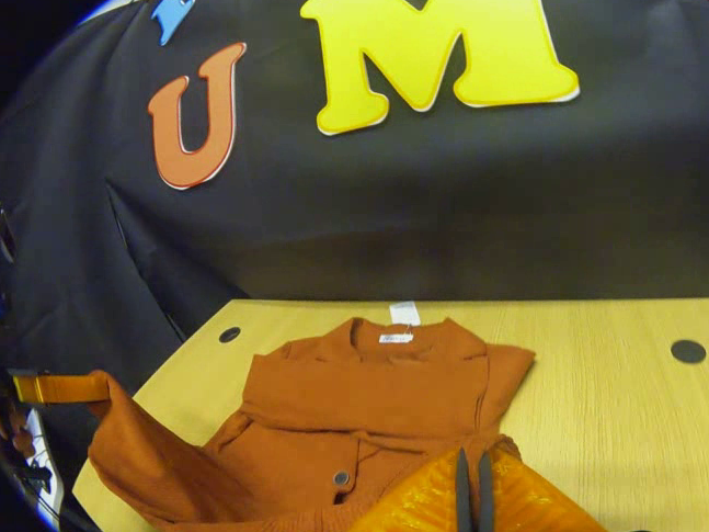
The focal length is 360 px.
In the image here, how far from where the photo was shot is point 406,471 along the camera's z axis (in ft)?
1.031

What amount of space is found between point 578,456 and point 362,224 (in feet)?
1.537

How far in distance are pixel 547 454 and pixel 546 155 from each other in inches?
15.84

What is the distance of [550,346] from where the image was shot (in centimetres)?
43.4

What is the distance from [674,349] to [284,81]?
74.6 cm

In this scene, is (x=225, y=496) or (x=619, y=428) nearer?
(x=619, y=428)

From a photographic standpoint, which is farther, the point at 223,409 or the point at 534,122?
the point at 223,409

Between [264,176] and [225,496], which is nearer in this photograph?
[225,496]

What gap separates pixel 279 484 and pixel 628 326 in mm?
556

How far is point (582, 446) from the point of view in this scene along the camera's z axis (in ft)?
0.876

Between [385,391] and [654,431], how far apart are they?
0.338m

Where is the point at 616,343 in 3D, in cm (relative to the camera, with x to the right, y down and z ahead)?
(36.5, 12.3, 38.5)

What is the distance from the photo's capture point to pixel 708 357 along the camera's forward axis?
28.1 cm

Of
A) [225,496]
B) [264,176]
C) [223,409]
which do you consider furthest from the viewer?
[264,176]

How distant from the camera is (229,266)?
767 millimetres

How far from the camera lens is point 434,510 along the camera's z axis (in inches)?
3.15

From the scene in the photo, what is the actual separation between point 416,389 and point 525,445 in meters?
0.156

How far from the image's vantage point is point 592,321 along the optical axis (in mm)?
447

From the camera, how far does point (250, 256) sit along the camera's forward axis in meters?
0.718

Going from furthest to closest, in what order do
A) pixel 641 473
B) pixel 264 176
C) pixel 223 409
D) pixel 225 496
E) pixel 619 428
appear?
pixel 264 176 > pixel 223 409 > pixel 225 496 > pixel 619 428 > pixel 641 473

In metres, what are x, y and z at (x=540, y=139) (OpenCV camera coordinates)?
(0.210, -0.183, 0.361)

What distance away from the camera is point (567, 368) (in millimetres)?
383

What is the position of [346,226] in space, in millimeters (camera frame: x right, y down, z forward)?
(-14, -71, 568)
